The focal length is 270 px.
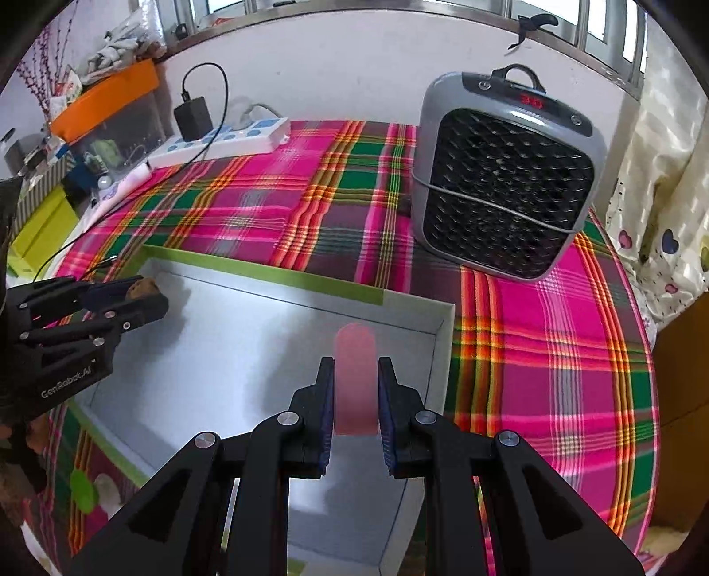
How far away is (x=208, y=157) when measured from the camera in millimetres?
317

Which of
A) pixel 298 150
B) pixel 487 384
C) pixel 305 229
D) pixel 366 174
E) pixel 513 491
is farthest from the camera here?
pixel 298 150

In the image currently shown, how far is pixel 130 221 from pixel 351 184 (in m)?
0.288

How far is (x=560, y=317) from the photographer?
16.4 cm

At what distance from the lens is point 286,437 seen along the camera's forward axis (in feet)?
0.235

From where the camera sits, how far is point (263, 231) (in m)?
0.219

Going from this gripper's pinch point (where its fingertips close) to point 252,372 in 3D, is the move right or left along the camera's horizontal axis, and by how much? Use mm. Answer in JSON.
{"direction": "left", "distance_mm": 61}

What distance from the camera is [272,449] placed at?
0.211 feet

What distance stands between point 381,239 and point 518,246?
4.03 inches

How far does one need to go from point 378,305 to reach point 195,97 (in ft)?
1.912

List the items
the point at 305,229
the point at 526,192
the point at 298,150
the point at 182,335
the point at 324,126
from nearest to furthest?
the point at 526,192
the point at 182,335
the point at 305,229
the point at 298,150
the point at 324,126

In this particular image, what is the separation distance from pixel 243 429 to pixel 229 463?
0.263 feet

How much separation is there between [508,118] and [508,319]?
127 mm

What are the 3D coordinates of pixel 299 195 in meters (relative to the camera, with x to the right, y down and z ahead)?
(-0.051, -0.098, 0.246)

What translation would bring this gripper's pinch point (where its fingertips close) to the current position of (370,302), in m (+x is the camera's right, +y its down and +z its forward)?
(0.009, -0.033, 0.021)

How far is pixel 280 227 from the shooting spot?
0.221m

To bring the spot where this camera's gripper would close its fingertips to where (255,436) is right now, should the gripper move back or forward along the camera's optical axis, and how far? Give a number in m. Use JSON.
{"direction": "back", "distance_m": 0.060}

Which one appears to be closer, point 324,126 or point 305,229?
point 305,229

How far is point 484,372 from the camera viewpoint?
0.146m

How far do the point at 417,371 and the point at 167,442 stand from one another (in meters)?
0.163

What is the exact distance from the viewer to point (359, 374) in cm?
10.5

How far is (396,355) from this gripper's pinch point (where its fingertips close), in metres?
0.035

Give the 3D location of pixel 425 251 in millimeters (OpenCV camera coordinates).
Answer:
(55, -34, 198)

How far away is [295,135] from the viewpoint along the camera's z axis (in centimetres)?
33.5

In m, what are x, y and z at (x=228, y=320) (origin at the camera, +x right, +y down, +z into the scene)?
(-0.084, 0.016, 0.172)

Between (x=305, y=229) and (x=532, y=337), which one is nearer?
(x=532, y=337)

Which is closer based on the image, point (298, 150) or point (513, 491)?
point (513, 491)
